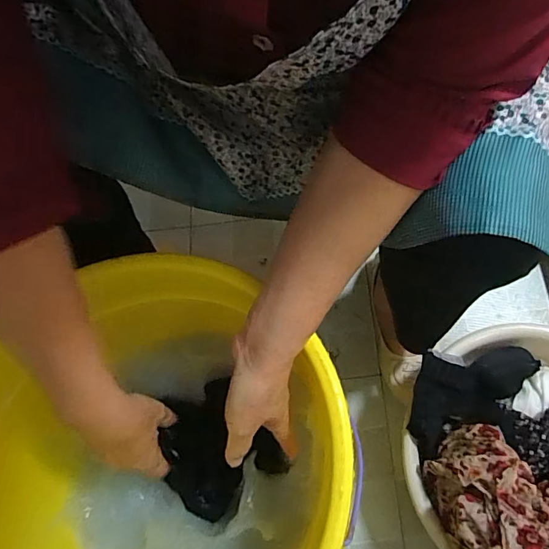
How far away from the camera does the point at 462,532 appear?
0.443 metres

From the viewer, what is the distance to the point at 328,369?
0.371 metres

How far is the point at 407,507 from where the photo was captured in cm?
60.8

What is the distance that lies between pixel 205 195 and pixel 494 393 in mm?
412

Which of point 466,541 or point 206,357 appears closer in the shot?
point 466,541

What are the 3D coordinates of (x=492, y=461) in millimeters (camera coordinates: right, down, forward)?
(236, 202, 445)

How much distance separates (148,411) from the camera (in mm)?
457

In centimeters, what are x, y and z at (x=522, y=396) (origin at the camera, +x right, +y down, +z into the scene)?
(31.0, 15.4, 51.3)

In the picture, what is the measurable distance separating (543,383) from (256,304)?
0.401 m

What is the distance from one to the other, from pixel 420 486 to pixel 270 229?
0.483 metres

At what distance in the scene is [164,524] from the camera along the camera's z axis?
1.636 ft

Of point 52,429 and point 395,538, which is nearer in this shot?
point 52,429

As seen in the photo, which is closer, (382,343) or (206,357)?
(206,357)

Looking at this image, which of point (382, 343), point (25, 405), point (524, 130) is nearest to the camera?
point (524, 130)

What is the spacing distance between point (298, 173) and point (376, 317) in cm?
36.5

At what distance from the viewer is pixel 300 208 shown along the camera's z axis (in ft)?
1.115

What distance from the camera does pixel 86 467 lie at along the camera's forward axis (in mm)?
553

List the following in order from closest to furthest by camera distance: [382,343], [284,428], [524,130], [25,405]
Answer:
[524,130], [284,428], [25,405], [382,343]

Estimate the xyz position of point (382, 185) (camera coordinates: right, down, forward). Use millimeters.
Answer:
(76, -60, 299)

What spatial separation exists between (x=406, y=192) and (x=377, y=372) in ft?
1.466

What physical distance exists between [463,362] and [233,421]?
343mm

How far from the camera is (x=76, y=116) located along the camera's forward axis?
1.281 feet

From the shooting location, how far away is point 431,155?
0.906ft
